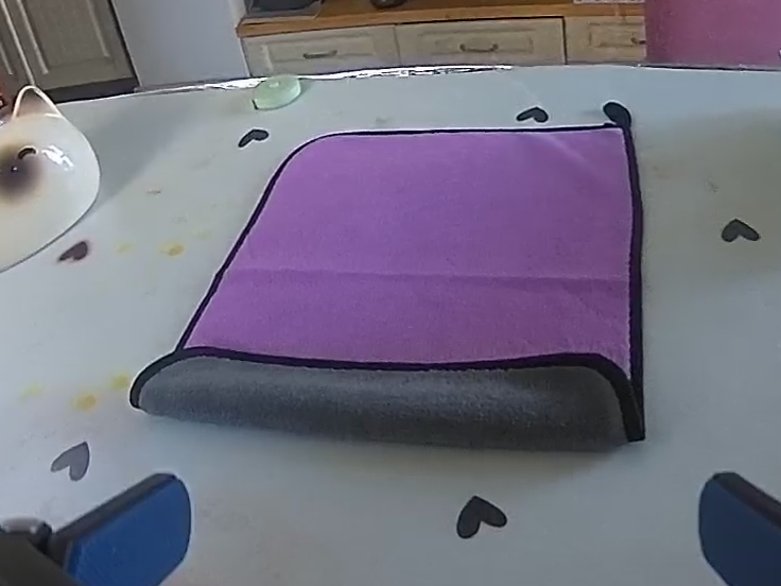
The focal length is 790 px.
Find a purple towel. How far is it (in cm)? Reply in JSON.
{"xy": [395, 269], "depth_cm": 53.0}
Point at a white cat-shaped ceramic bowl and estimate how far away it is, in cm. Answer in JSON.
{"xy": [0, 196], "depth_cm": 57.1}
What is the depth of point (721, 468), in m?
0.38
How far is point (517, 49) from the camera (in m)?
2.17
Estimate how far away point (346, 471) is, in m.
0.41
